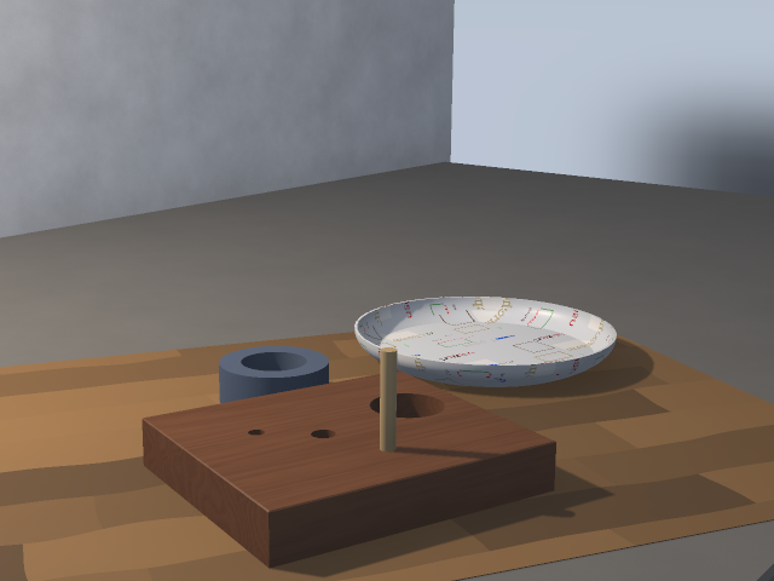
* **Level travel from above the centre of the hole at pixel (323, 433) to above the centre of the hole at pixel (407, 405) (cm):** 5.0
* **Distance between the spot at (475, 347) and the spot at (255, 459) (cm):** 23.4
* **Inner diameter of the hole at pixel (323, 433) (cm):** 1.0
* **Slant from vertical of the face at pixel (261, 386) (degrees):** 0
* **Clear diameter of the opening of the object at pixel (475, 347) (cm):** 13.9
